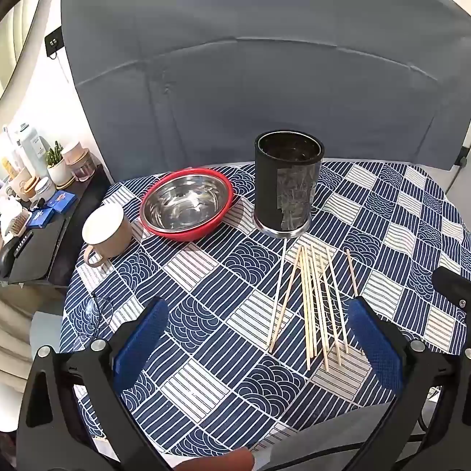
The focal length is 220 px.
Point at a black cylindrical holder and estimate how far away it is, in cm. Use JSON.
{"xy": [288, 207], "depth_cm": 35.1}
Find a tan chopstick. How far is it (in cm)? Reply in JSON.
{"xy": [274, 337], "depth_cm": 29.8}
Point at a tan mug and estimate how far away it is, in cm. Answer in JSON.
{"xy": [107, 233], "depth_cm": 33.4}
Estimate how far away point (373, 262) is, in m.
0.375
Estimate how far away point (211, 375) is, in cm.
26.2
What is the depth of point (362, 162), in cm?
56.5
